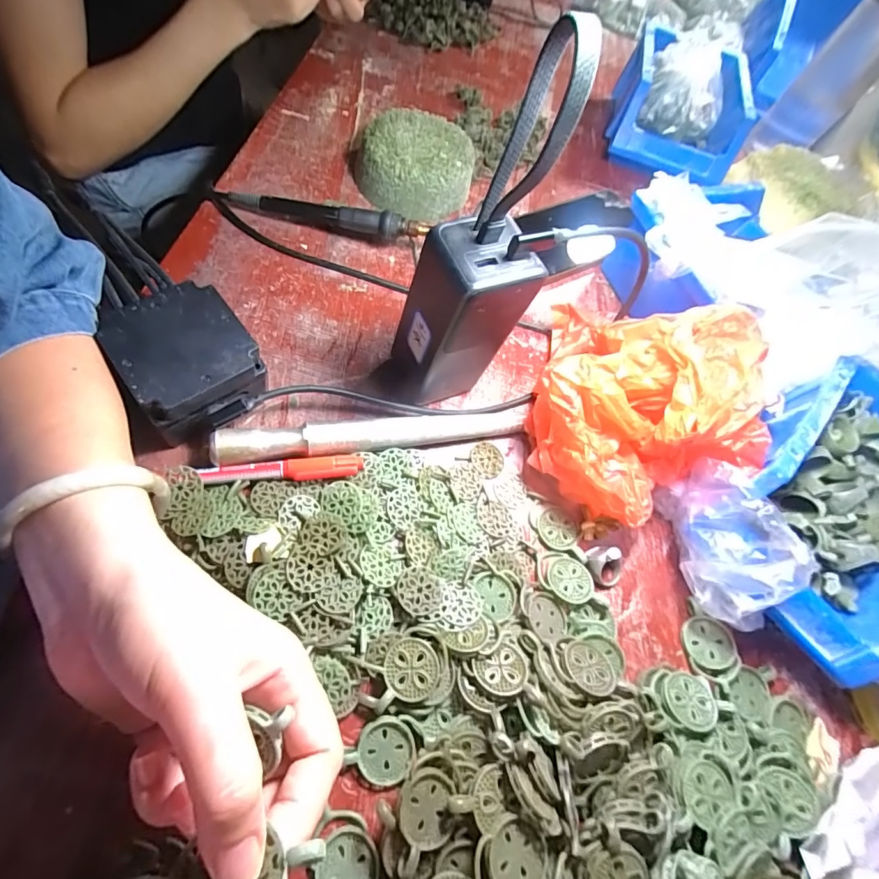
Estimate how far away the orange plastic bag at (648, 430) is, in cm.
32.0
